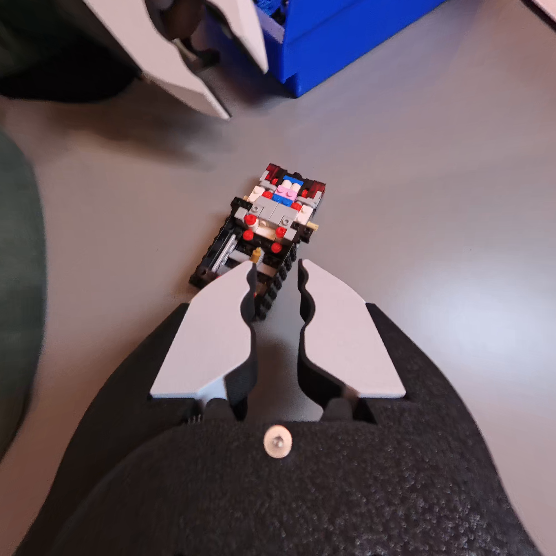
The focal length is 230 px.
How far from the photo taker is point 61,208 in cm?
21.6

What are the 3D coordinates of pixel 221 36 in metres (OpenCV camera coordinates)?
(-0.062, -0.263, 0.255)

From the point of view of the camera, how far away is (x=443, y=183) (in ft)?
0.611

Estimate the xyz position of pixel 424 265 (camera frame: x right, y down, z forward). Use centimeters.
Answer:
(10.8, -0.9, 17.1)

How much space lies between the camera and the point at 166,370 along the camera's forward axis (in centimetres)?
6.8

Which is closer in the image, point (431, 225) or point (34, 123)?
point (431, 225)

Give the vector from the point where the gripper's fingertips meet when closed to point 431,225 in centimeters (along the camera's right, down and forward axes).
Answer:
(11.8, -3.2, 3.4)

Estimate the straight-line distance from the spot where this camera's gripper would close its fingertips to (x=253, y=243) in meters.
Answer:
0.038

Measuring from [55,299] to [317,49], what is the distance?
29.6cm

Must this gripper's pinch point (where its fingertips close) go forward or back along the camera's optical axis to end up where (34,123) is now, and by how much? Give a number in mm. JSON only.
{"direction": "forward", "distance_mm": 103}

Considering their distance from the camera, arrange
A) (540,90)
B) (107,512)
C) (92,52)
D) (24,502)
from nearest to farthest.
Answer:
(107,512)
(24,502)
(540,90)
(92,52)

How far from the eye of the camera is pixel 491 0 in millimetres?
230

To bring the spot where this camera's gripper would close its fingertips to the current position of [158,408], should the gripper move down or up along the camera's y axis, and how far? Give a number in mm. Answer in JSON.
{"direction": "down", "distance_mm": 41}

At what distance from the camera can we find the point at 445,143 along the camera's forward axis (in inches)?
7.69

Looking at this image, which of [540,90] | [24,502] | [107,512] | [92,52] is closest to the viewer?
[107,512]

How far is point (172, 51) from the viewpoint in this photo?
14.0 centimetres

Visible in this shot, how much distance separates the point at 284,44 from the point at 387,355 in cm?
21.6

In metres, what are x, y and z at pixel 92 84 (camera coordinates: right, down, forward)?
(-0.190, -0.198, 0.239)

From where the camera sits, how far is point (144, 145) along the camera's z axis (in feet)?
0.741

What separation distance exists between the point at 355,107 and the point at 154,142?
0.192 meters

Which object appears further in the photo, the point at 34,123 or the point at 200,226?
the point at 34,123

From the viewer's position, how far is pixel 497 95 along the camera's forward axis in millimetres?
202

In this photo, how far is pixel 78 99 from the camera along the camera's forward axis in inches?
9.69

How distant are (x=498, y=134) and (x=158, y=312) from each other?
1.020 feet

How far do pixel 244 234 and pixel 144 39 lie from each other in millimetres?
127

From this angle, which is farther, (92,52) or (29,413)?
(92,52)

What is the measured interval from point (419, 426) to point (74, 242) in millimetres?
268
